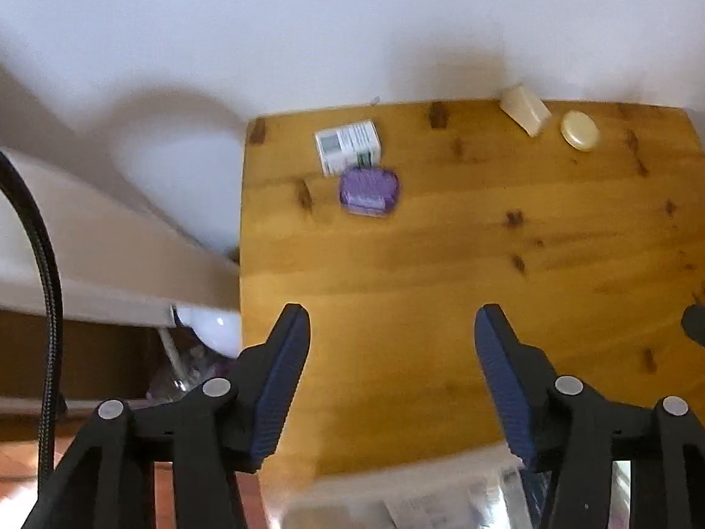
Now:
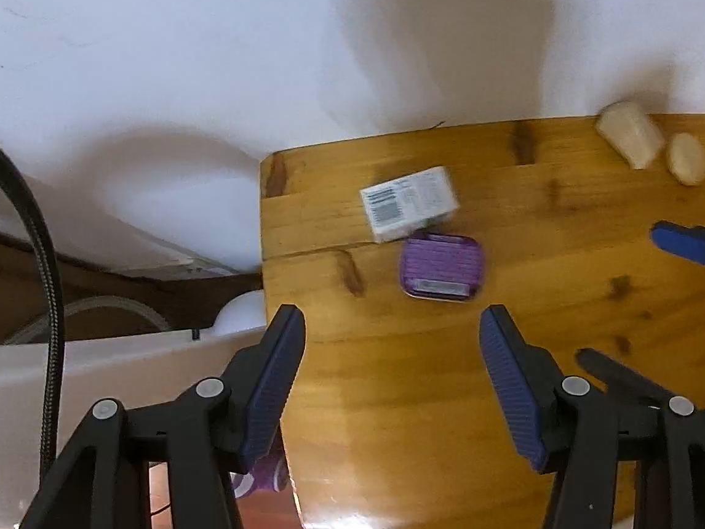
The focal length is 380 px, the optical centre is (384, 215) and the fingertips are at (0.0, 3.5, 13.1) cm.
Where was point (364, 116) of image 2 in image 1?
[324, 92]
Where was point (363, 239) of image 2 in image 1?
[316, 172]
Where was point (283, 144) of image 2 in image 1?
[265, 111]
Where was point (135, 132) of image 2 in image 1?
[162, 89]
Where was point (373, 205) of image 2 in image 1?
[323, 146]
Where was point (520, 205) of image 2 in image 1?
[432, 155]
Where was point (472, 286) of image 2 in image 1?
[389, 205]
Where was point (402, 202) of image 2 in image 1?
[342, 142]
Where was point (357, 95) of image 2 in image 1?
[317, 74]
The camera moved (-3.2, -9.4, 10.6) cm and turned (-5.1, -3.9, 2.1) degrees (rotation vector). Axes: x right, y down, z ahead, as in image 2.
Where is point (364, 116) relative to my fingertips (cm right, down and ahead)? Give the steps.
Same point in image 1: (324, 92)
Lens distortion: too large to triangulate
Estimated depth ≈ 27.1 cm
Right of the camera ≈ -1.5 cm
Down from the camera ≈ -7.2 cm
Offset = (right, down, depth) - fingertips = (-1.5, -7.2, 27.1) - (0.0, 3.5, 13.1) = (-1.5, -10.7, 14.0) cm
Is that point where the fingertips would close? no
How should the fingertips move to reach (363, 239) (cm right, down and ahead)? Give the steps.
Same point in image 1: (316, 172)
Lens distortion: small
Corrected for the turn = (316, 172) rotated by (5.1, 3.9, -2.1) degrees = (340, 140)
Parallax in y = 140 - 239 = -99 px
Pixels from centre = 140 - 215 = -75 px
Depth = (focal length · move down - pixels from centre · move ahead) / parallax = (380 · (-9.4) - (-75) · 10.6) / (-99) = (-3572 - (-795)) / (-99) = -2777 / (-99) = 28.1 cm
Right of the camera = (x - centre x) · depth / focal length = (363 - 384) · 28.1 / 380 = -1.6 cm
Down from the camera = (y - centre y) · depth / focal length = (239 - 215) · 28.1 / 380 = 1.8 cm
Offset = (right, down, depth) - fingertips = (-1.6, 1.8, 28.1) - (0.0, 3.5, 13.1) = (-1.6, -1.7, 15.0) cm
Is that point where the fingertips would close? no
